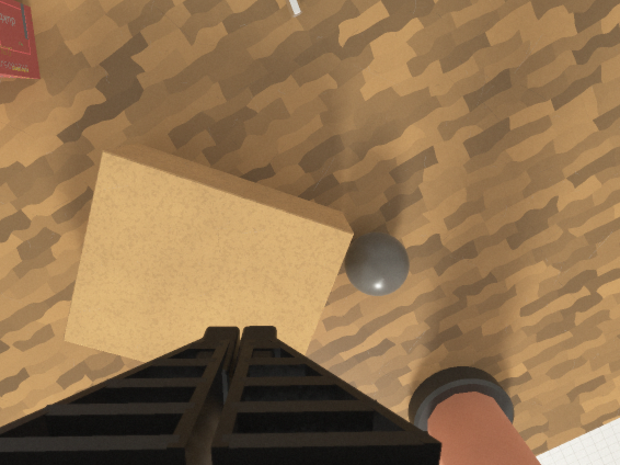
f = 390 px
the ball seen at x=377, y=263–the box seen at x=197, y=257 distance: 12.0 cm
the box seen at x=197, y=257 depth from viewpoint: 24.8 cm
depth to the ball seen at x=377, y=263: 27.0 cm
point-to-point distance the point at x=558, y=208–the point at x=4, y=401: 49.5 cm
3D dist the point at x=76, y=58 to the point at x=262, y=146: 13.9 cm
